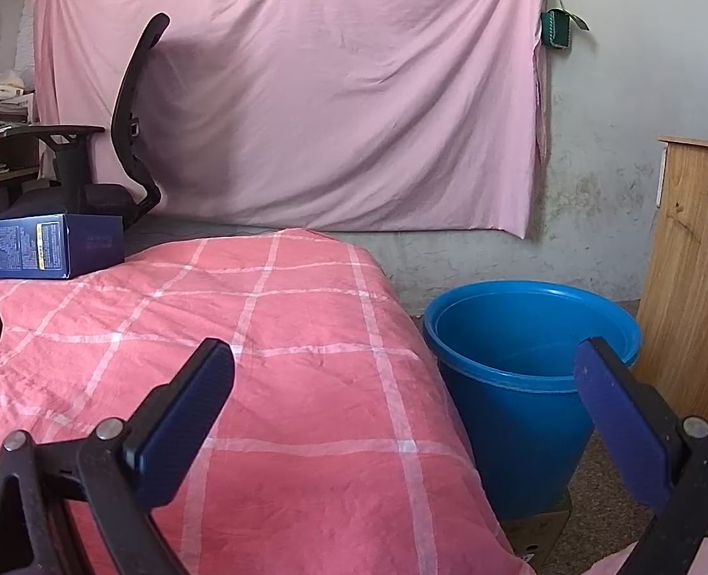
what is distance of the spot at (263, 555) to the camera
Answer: 0.137 m.
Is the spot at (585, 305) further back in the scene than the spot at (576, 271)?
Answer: No.
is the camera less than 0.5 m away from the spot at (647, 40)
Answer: No.
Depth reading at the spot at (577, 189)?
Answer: 1.266 m.
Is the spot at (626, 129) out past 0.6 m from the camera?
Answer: Yes.
